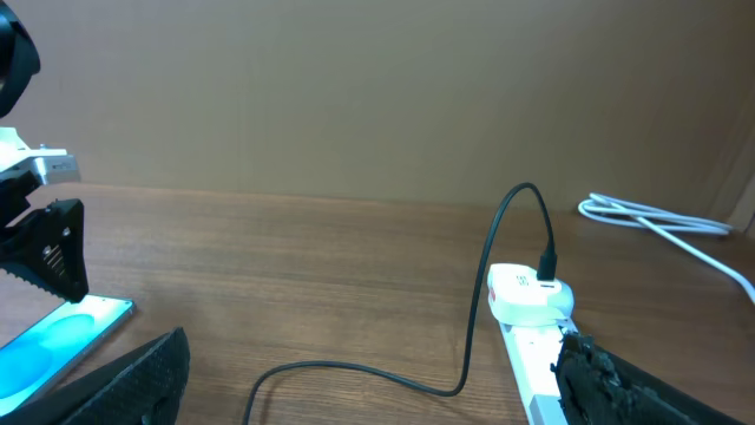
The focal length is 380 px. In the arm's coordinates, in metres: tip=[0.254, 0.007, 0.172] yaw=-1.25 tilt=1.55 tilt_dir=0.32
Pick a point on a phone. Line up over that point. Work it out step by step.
Phone: pixel (56, 342)
Spot straight below the gripper: below the image
Offset right in the image ≈ -0.265 m
Offset up in the image ≈ 0.171 m
Image right, in the arm's axes = (cos(yaw), sin(yaw)) = (cos(-1.25), sin(-1.25)) = (0.315, -0.949)
Image up, in the arm's axes = (-sin(yaw), cos(yaw)) = (0.949, 0.315)
Move = offset right × image right + offset up × image up = -0.265 × (0.315, -0.949) + 0.171 × (0.949, 0.315) = (0.079, 0.305) m
Goal = tip + move = (0.254, 0.007) + (0.079, 0.305) = (0.333, 0.312) m
Length of the move = √(0.079² + 0.305²) = 0.315 m
Lined up already (within 0.02 m)? 0.315 ≥ 0.02, so no
